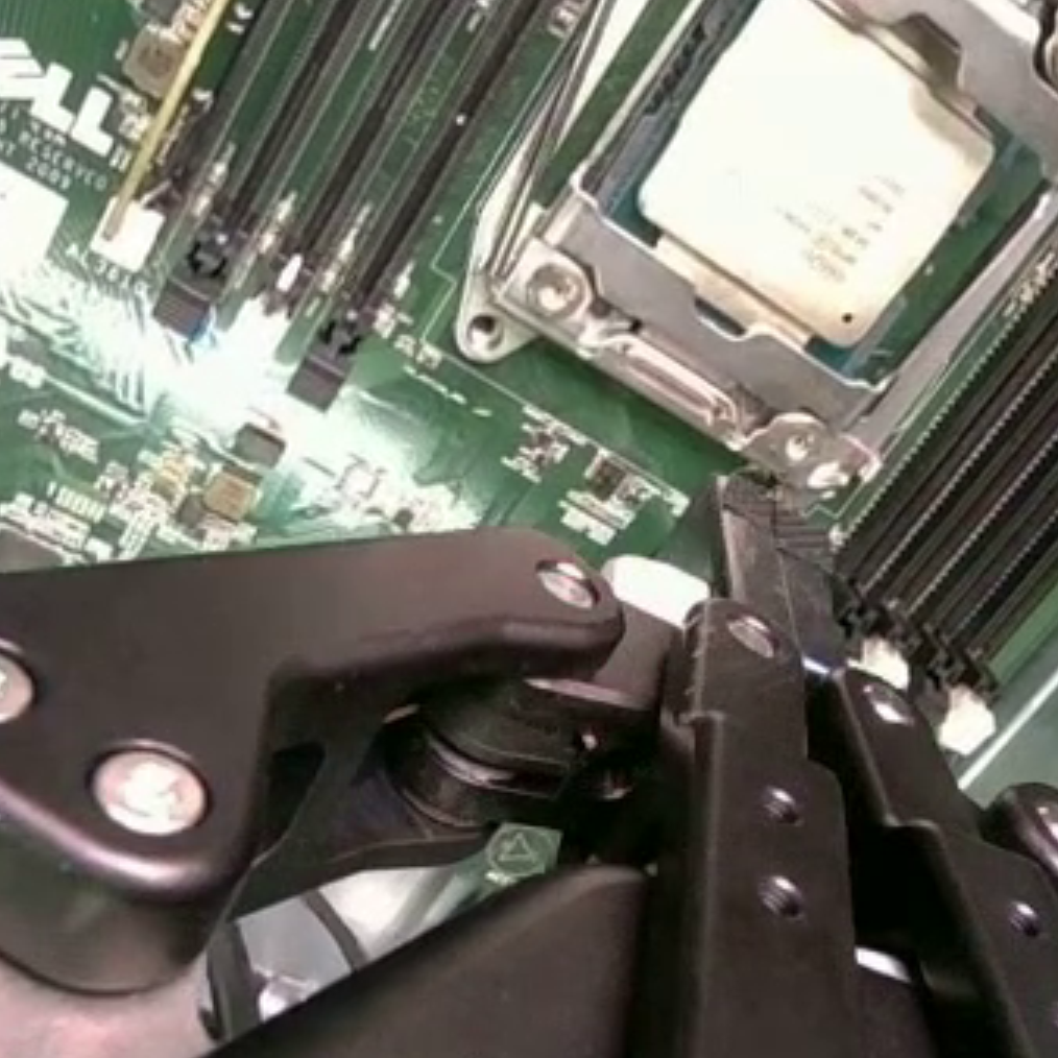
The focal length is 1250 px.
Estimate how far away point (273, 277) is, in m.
0.177
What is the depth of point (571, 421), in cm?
20.2
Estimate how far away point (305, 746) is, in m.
0.097
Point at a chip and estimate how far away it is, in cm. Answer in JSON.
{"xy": [815, 179], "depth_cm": 18.0}
